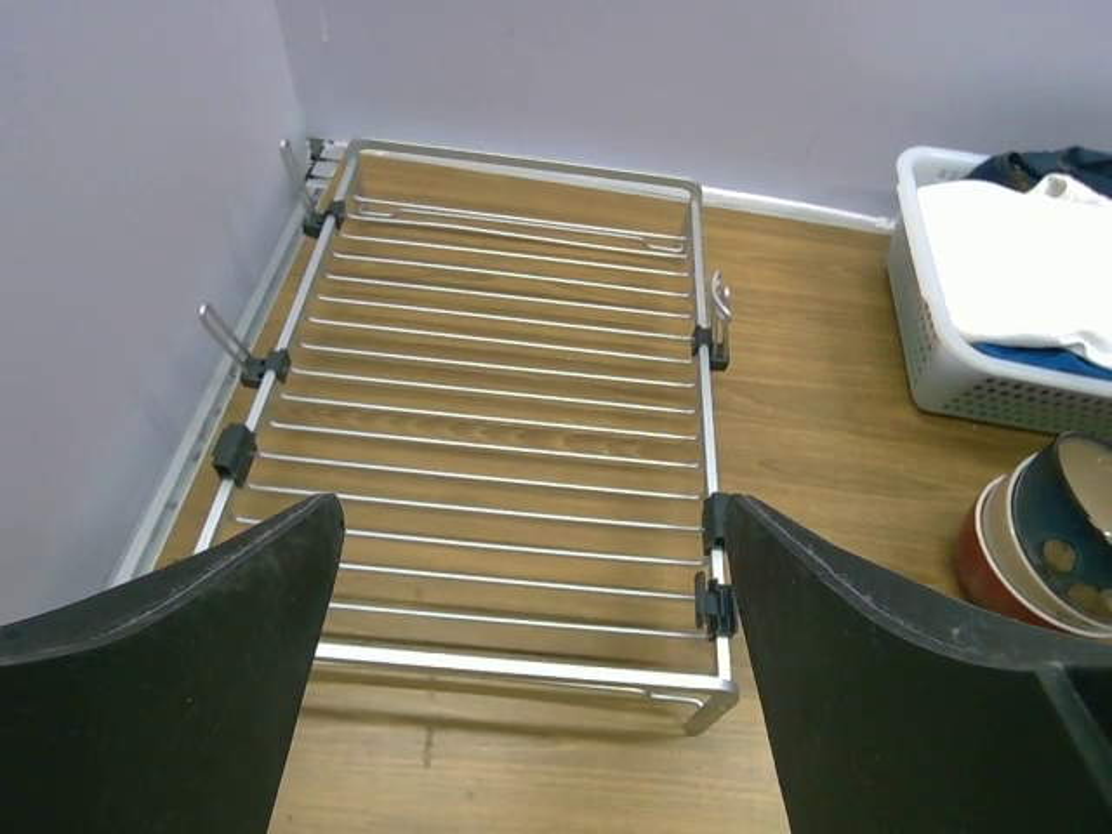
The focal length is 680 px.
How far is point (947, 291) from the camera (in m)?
0.521
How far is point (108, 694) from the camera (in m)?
0.074
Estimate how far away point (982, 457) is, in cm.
55.7
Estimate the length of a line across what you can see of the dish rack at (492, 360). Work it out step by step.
Actual span: about 30.7 cm
Opposite edges: (224, 429), (713, 440)
Span in the image = sqrt((713 - 224)^2 + (440 - 429)^2) = 489 px
